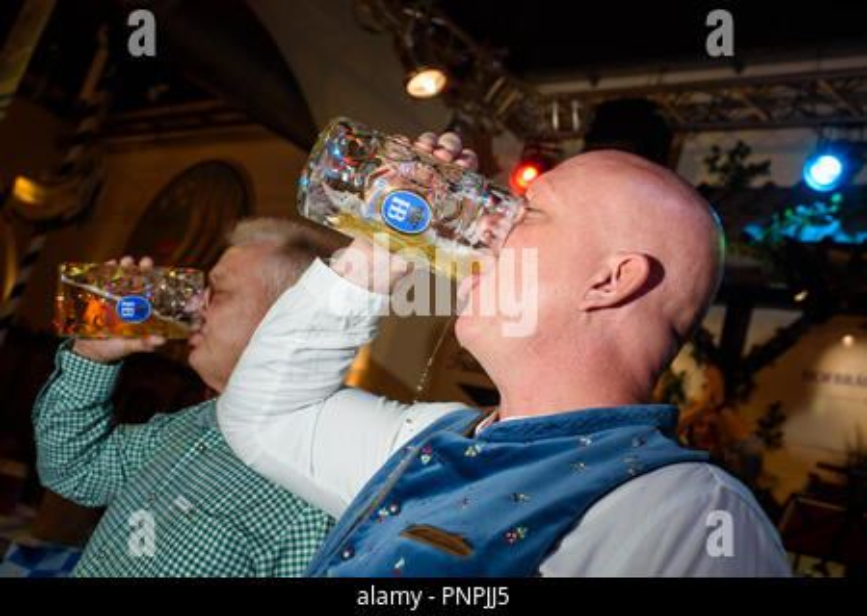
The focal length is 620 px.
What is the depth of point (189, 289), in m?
0.835
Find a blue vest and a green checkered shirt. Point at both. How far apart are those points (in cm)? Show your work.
Blue vest: at (494, 493), depth ≈ 45.1 cm
Green checkered shirt: at (164, 486), depth ≈ 76.8 cm
Offset across the image ≈ 38.5 cm
Depth offset = 76.8 − 45.1 = 31.7 cm
Total distance = √(offset across the image² + depth offset²) = √(38.5² + 31.7²) = 49.9 cm
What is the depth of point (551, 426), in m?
0.486
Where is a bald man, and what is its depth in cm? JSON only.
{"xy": [546, 416], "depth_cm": 49.2}
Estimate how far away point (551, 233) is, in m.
0.552
